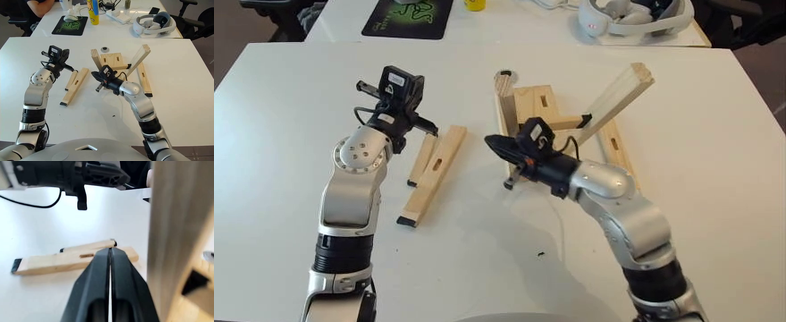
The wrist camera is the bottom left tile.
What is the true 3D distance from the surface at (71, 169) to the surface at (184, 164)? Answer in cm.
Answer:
Estimated: 14.2 centimetres.
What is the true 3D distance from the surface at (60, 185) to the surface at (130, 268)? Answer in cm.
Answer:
Estimated: 16.4 centimetres.
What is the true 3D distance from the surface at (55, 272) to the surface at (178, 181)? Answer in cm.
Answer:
Estimated: 23.0 centimetres.
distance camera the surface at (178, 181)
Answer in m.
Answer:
0.074 metres or so.
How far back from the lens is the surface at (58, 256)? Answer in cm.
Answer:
The depth is 22.6 centimetres.
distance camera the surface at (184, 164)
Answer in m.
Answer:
0.067 metres from the camera.
